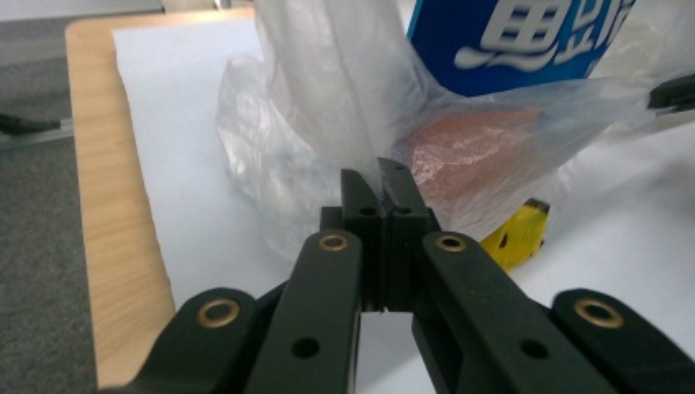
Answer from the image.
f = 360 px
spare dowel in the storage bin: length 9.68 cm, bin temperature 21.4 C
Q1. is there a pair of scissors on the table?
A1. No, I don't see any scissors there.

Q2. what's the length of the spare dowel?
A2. 9.68 cm

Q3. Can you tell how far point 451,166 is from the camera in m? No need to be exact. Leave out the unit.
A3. 0.14

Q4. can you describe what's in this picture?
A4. A black two-finger gripper is at a translucent plastic bag on a white-covered wooden table, with a reddish-brown item showing through the bag and blue and yellow items nearby.

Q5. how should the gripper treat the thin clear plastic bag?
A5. Pinch it firmly but pull slowly, since the thin film can stretch or tear.

